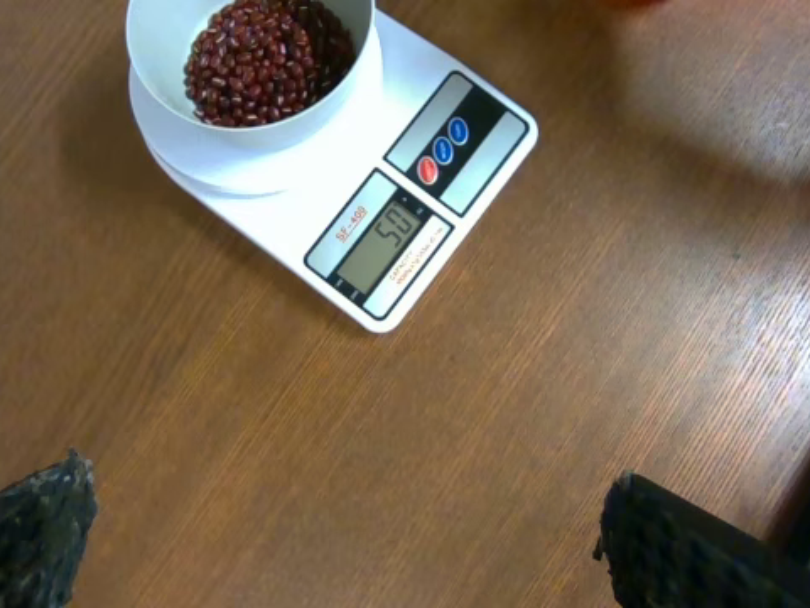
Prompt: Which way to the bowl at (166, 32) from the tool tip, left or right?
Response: Left, judging by the image.

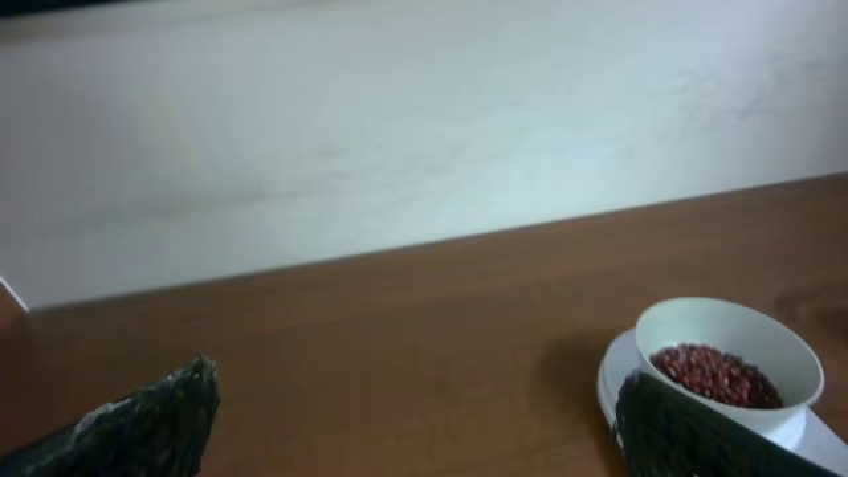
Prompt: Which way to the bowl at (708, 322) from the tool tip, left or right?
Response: Right, judging by the image.

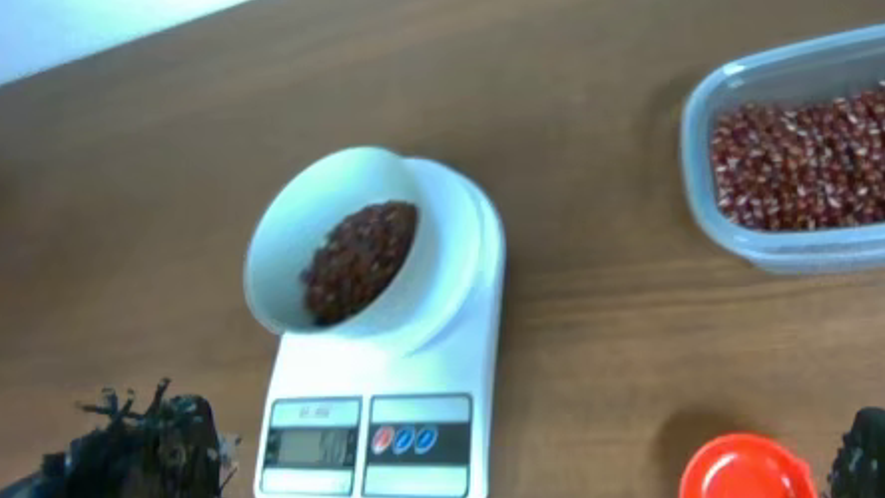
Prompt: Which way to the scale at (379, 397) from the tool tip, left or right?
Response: Left, judging by the image.

